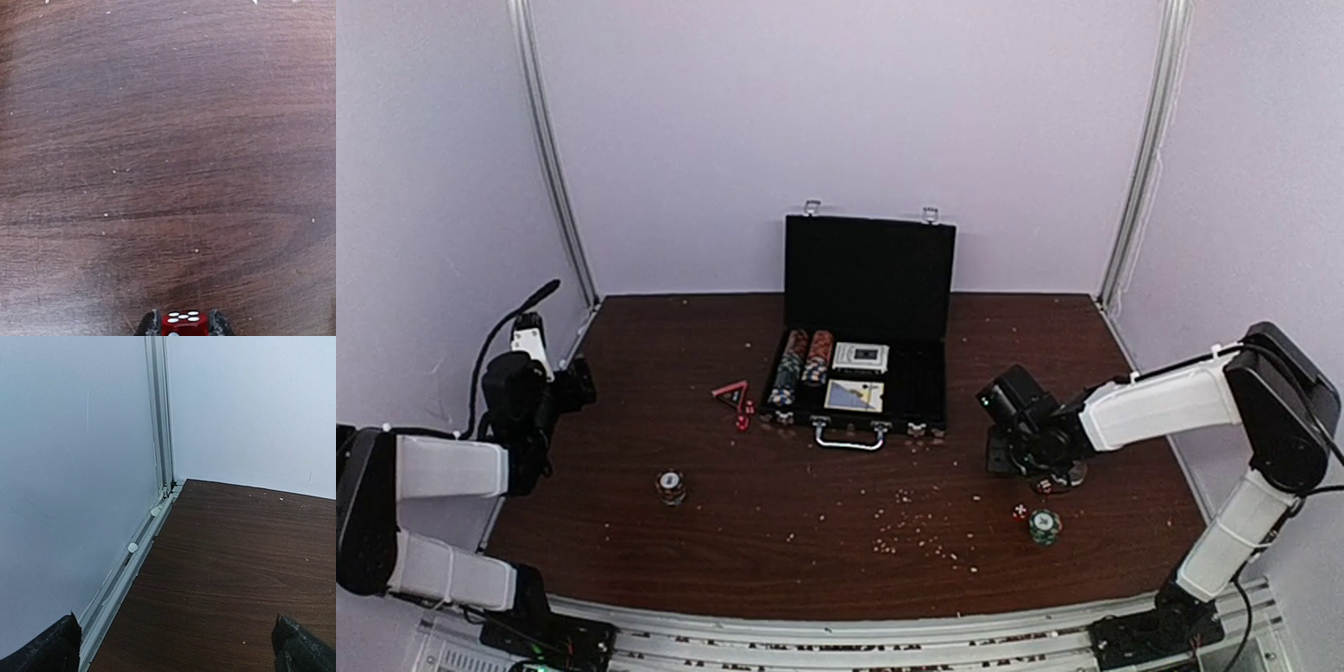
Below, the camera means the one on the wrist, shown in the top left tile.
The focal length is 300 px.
the surface at 114,147 distance from viewpoint (mm):
115
depth difference (the surface at 138,70 farther than the surface at 291,311) (mm):
21
lens-to-surface at 290,203 distance (mm):
109
3D distance between the surface at 192,146 and the surface at 232,12 (mm):
69
the surface at 295,76 depth value (mm):
118
the surface at 192,146 camera depth (mm):
114
